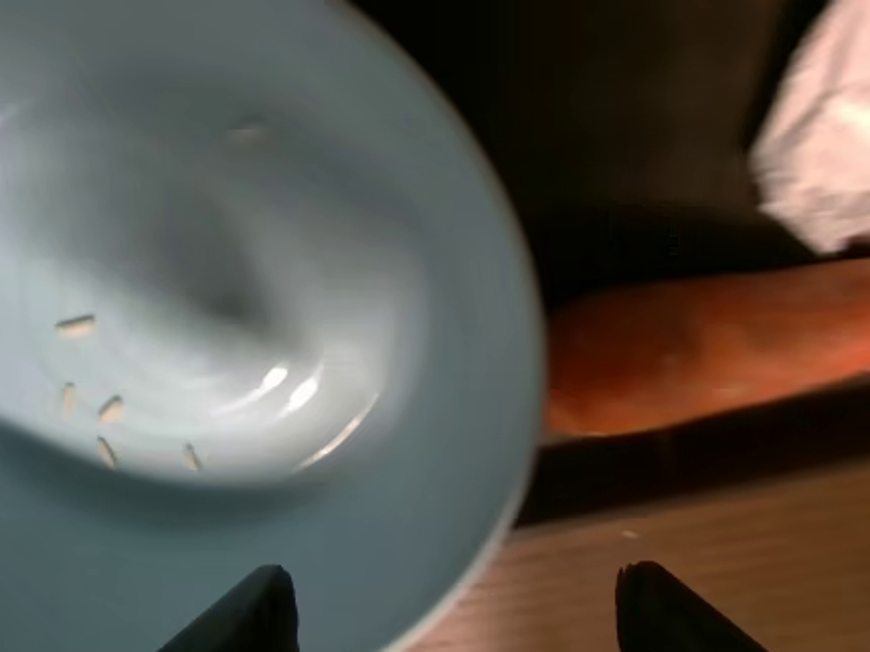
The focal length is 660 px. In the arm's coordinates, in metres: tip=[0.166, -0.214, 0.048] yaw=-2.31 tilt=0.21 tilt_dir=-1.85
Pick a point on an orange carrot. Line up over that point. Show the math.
Orange carrot: at (670, 353)
Spot straight below the gripper: (408, 430)
Offset right in the image ~ 0.046 m
Offset up in the image ~ 0.025 m
Image right, in the arm's axes = (cos(yaw), sin(yaw)) = (cos(-2.31), sin(-2.31)) = (-0.674, -0.739)
Image up, in the arm's axes = (-sin(yaw), cos(yaw)) = (0.739, -0.674)
Move = offset right * image right + offset up * image up = 0.046 * (-0.674, -0.739) + 0.025 * (0.739, -0.674) = (-0.013, -0.051) m
Goal = tip + move = (0.166, -0.214) + (-0.013, -0.051) = (0.153, -0.265) m
Length of the move = sqrt((-0.013)**2 + (-0.051)**2) = 0.053 m
Already lined up (within 0.02 m)? 0.053 >= 0.02, so no
